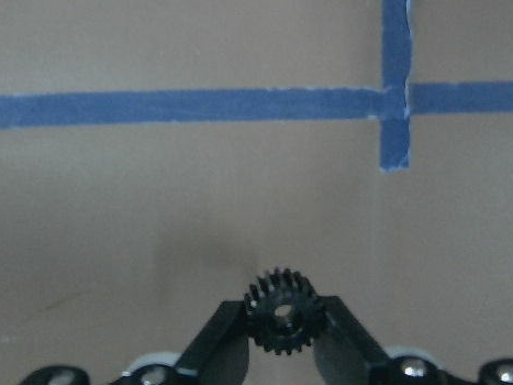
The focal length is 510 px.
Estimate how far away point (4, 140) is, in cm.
15.8
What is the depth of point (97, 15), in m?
0.155
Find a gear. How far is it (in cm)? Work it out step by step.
Location: (285, 310)
Edge pixels: (279, 269), (290, 353)
Apparent span = √((290 − 279)² + (353 − 269)²) = 85 px
Actual span ≈ 2.2 cm
Distance from the camera = focal length × actual span ÷ apparent span = 510 × 2.2 ÷ 85 = 13.2 cm
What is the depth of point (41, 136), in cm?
15.9
